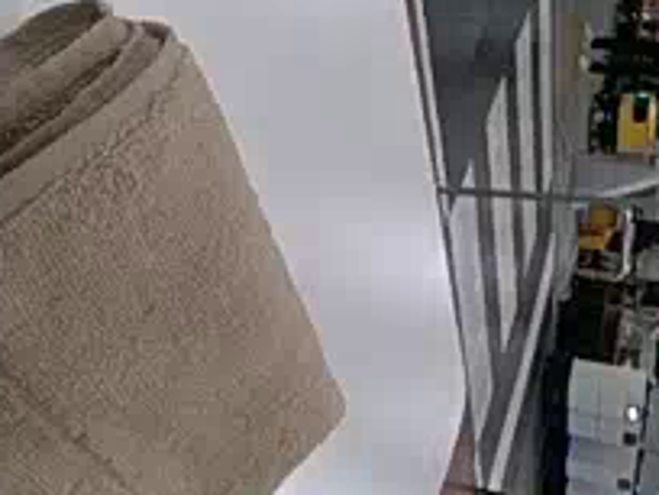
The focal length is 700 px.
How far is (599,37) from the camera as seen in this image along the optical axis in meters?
7.565

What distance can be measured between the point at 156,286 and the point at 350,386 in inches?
11.78

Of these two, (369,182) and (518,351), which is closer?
(369,182)

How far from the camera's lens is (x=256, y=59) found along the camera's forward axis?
336 millimetres

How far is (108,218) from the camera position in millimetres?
193

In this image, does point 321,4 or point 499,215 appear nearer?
point 321,4

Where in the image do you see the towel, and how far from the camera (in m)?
(143,299), 0.210 m

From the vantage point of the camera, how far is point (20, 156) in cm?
17.3

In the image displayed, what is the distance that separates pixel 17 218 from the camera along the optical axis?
17.2 centimetres

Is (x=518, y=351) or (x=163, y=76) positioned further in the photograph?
(x=518, y=351)

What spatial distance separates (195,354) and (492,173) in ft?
15.251

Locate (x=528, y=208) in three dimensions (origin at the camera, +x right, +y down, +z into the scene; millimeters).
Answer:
(1636, -327, 6160)

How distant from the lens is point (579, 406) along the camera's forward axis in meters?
7.976

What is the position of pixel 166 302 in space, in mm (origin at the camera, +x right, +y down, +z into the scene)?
(-52, 17, 216)

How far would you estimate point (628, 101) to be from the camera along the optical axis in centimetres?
802.0

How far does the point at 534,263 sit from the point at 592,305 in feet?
6.129

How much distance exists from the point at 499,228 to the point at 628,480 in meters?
4.247

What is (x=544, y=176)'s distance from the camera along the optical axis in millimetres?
6745
